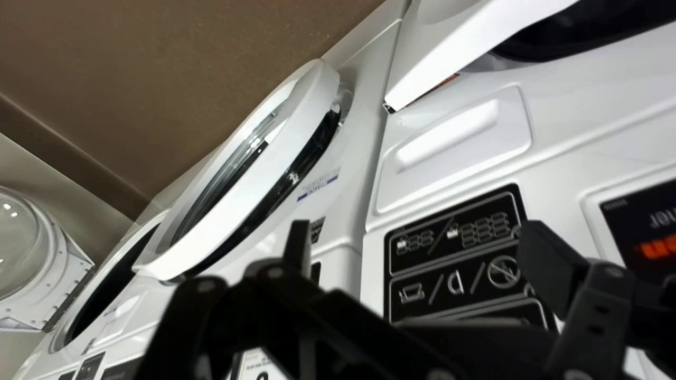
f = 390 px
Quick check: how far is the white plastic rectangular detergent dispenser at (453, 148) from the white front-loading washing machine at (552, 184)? ~0.3 feet.
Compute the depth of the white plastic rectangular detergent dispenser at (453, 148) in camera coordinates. ~1.1 feet.
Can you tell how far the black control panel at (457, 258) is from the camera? ~0.9 feet.
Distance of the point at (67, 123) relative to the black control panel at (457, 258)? ~6.2 feet.
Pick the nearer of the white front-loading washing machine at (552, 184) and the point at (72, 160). The white front-loading washing machine at (552, 184).
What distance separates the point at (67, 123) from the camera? ~5.4 feet.
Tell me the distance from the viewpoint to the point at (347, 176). ~1.4 feet.
